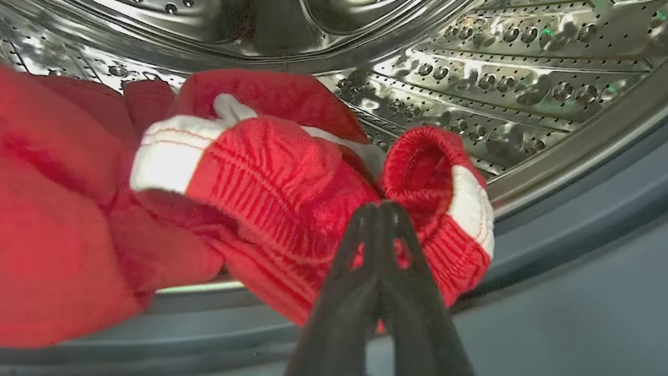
1. Would the clothes located at x=19, y=184 be farther from the viewpoint than the point at x=349, y=70?
no
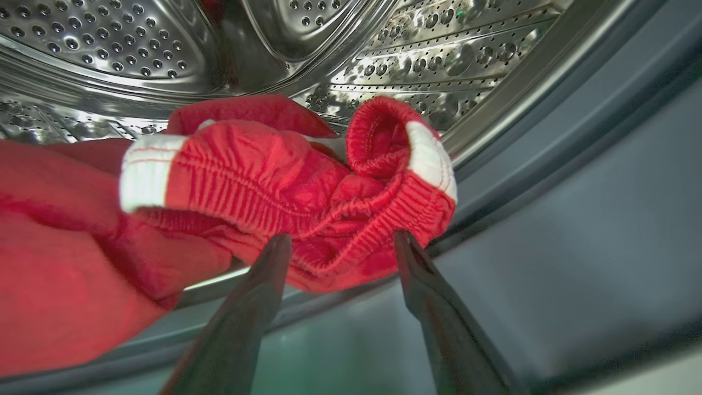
2. Would the steel drum located at x=384, y=61 be farther from the viewpoint than the point at x=574, y=18?
yes
